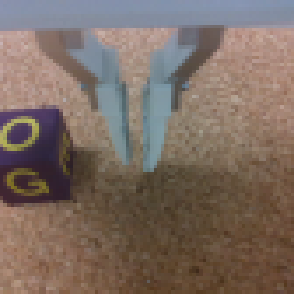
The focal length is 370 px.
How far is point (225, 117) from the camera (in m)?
0.224
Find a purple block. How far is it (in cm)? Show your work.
Position in the image: (36, 148)
Edges: (36, 110), (36, 201)
Apparent size = 201 - 110 = 91 px
Actual size ≈ 4.6 cm
Distance = focal length · actual size / apparent size = 370 · 4.6 / 91 = 18.7 cm
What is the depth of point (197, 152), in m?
0.209
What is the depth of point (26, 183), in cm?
18.2
